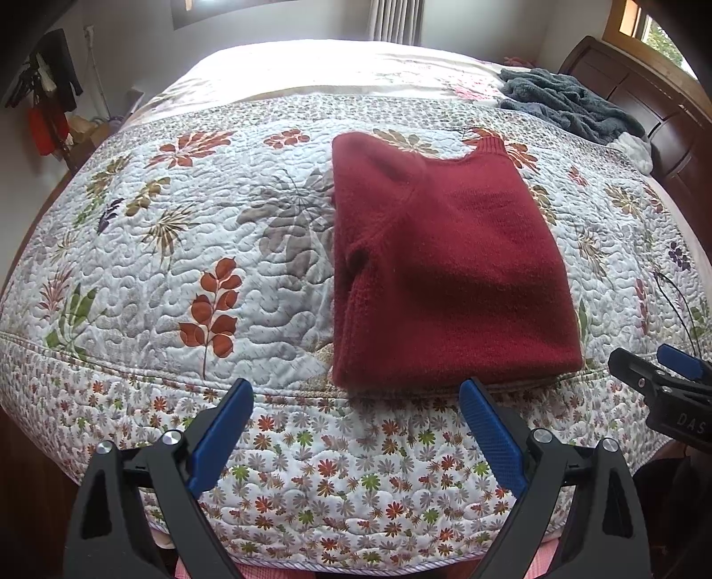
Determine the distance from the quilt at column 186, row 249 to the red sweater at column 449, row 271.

25.5 cm.

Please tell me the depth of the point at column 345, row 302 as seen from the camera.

18.8 cm.

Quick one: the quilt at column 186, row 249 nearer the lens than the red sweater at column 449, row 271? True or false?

False.

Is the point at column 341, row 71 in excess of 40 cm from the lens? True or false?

True.

